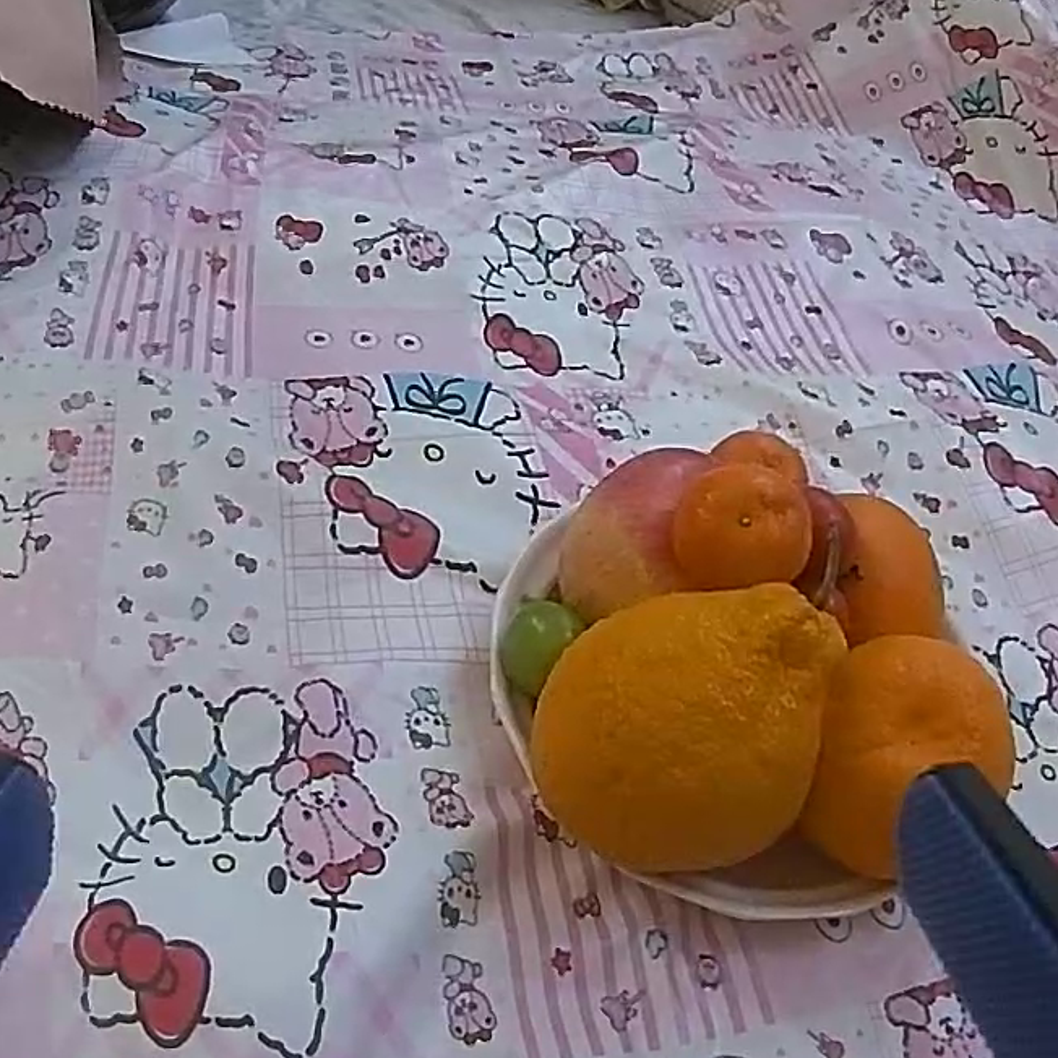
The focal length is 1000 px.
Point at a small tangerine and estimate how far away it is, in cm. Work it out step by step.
Pixel: (731, 523)
Edge pixels: (667, 525), (813, 525)
Apparent size = 813 - 667 = 146 px
Actual size ≈ 4.7 cm
Depth = focal length * actual size / apparent size = 1000 * 4.7 / 146 = 32.2 cm
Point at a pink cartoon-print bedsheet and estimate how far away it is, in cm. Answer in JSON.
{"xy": [302, 349], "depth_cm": 49.2}
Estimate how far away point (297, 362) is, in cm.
48.4
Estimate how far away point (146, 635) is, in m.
0.35
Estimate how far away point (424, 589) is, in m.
0.39
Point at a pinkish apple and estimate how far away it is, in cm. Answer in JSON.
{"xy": [617, 528], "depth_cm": 34.1}
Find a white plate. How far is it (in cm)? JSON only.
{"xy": [763, 896], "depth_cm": 29.1}
